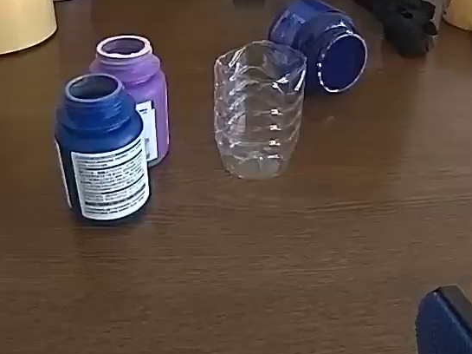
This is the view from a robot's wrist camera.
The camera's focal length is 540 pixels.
The dark blue ribbed jar at (99, 132) — how wide is it in reality?
A) 9 centimeters B) 6 centimeters
B) 6 centimeters
Please work out how wide the white label at (113, 182) is.
A) 5 centimeters B) 8 centimeters
A) 5 centimeters
Give me the depth of the dark blue ribbed jar at (99, 132).
A) 13 centimeters B) 34 centimeters C) 8 centimeters D) 21 centimeters
B) 34 centimeters
How far apart, point to point, are the dark blue ribbed jar at (99, 132) and the purple bottle at (128, 57)?
A) 32 centimeters B) 7 centimeters C) 15 centimeters
B) 7 centimeters
Guess the length of the dark blue ribbed jar at (99, 132).
A) 11 centimeters B) 19 centimeters C) 4 centimeters D) 6 centimeters
A) 11 centimeters
